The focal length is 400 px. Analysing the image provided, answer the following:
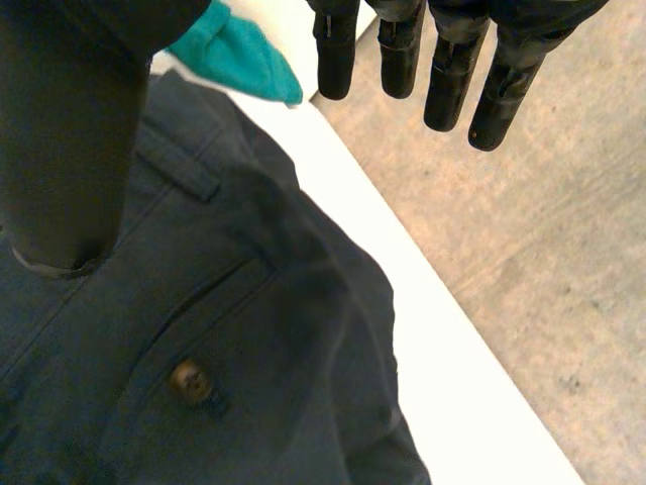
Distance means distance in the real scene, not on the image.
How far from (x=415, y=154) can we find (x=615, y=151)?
0.322m

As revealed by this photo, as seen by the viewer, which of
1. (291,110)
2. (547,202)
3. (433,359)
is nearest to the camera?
(433,359)

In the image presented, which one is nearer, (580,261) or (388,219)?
(580,261)

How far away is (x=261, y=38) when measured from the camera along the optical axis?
0.727 m

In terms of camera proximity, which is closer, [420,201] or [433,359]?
[433,359]

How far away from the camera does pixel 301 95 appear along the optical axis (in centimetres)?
81.4

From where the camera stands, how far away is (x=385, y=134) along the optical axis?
83.3 centimetres

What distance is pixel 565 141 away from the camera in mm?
616

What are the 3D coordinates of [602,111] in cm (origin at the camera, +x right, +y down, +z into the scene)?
(42.4, -19.1, 59.0)

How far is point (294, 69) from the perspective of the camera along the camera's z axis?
2.879 ft

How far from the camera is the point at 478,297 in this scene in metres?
0.676

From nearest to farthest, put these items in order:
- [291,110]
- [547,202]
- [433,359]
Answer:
[433,359]
[547,202]
[291,110]

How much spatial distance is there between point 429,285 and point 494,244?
132 mm

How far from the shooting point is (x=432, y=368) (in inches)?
18.78

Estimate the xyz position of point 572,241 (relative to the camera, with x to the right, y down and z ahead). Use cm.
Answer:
(38.3, 0.4, 59.6)

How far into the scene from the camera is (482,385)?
1.772 ft

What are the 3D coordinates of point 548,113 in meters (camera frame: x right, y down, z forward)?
(0.370, -0.202, 0.636)

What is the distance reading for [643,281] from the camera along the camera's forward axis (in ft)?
1.766

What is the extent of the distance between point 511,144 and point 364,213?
27.3 centimetres

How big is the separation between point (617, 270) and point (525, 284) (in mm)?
122

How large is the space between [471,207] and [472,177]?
5.5cm

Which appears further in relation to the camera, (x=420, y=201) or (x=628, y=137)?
(x=420, y=201)

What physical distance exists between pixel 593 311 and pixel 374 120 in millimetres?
534
